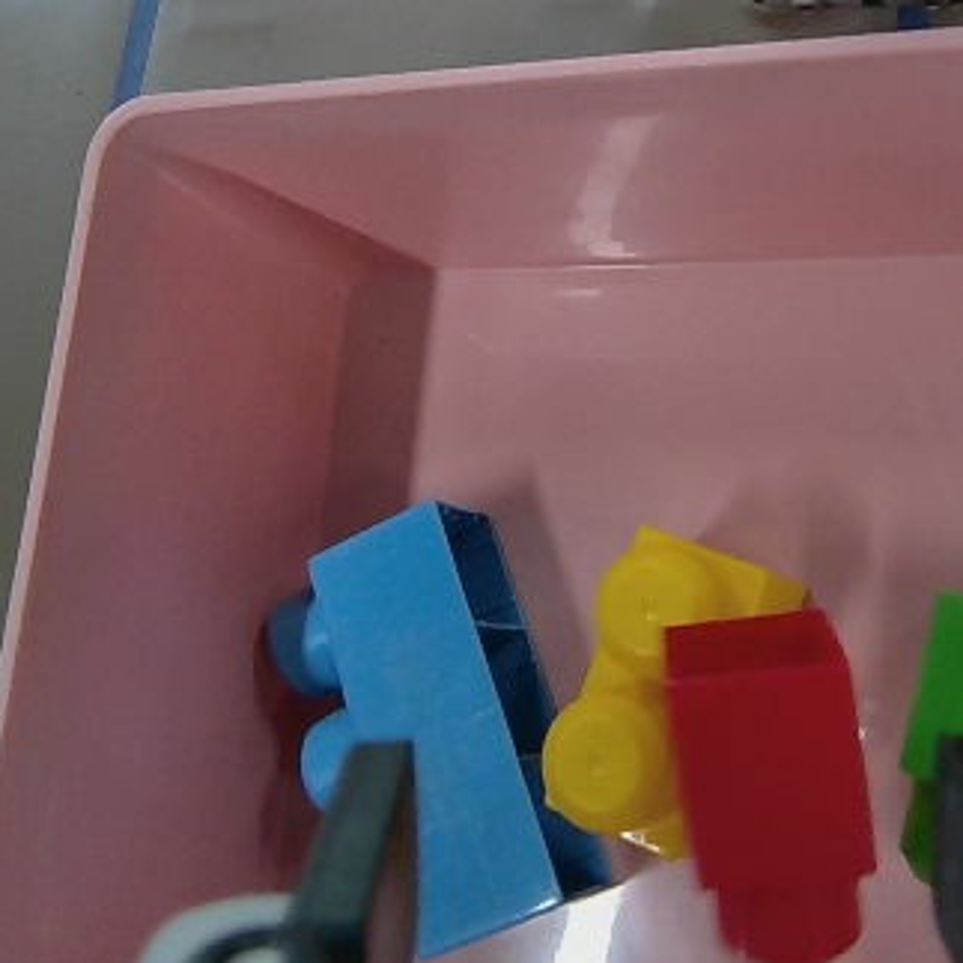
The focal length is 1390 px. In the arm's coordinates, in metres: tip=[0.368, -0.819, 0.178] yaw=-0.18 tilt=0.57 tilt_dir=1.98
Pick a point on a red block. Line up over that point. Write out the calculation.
Red block: at (764, 734)
Going straight down, the gripper lands at: (808, 810)
Offset right in the picture: about -0.005 m
Offset up in the picture: about 0.012 m
Picture right, in the arm's axes = (cos(yaw), sin(yaw)) = (cos(-0.18), sin(-0.18)) = (0.984, -0.179)
Picture up, in the arm's axes = (-sin(yaw), cos(yaw)) = (0.179, 0.984)
Move = offset right * picture right + offset up * picture up = -0.005 * (0.984, -0.179) + 0.012 * (0.179, 0.984) = (-0.003, 0.013) m
New position = tip + move = (0.368, -0.819) + (-0.003, 0.013) = (0.365, -0.806) m
Distance to move = sqrt((-0.003)^2 + 0.013^2) = 0.013 m
Lined up to begin with (within 0.02 m)? 0.013 < 0.02, so yes
